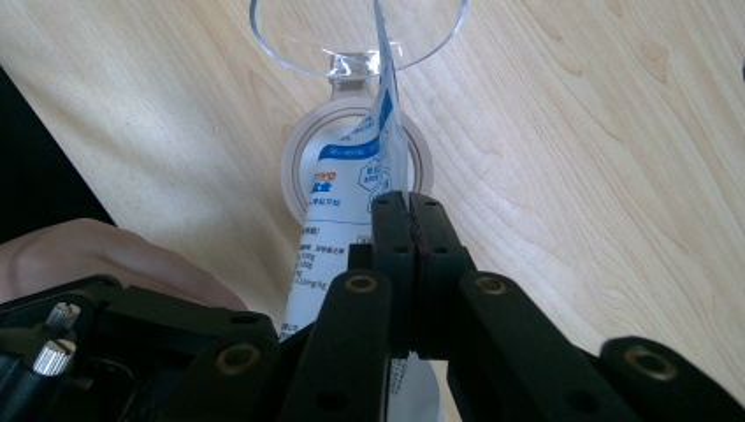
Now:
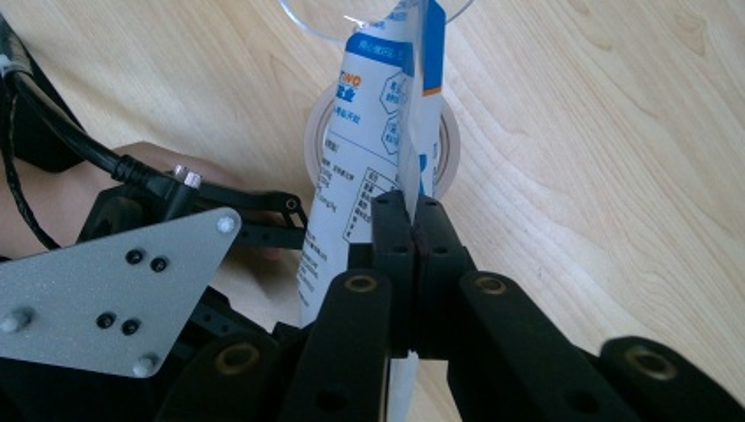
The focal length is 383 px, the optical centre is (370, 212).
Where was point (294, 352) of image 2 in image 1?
on the gripper
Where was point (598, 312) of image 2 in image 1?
[563, 326]
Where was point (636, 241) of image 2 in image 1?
[601, 259]
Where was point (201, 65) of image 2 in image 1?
[178, 79]
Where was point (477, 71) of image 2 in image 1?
[453, 92]
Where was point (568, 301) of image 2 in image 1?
hidden
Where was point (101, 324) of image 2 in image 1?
moved
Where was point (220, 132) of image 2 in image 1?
[197, 147]
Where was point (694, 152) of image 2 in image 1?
[656, 174]
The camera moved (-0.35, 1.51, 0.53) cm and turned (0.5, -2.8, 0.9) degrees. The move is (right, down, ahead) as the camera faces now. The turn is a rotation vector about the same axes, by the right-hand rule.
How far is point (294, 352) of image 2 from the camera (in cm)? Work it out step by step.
Same point in image 1: it moves with the camera, so can't triangulate
Depth by eye: about 6.7 cm
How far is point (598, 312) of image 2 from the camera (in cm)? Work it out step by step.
Same point in image 1: (563, 326)
Lens distortion: small
With the camera's turn undone = (563, 326) rotated by (-0.5, 2.8, -0.9) degrees = (590, 329)
Disparity in y = 329 - 312 = 17 px
Pixels from centre = 329 - 212 = 117 px
Depth = (focal length * move down - pixels from centre * move ahead) / disparity = (383 * 1.51 - 117 * 0.53) / 17 = (578.33 - 62.01) / 17 = 516.32 / 17 = 30.4 cm
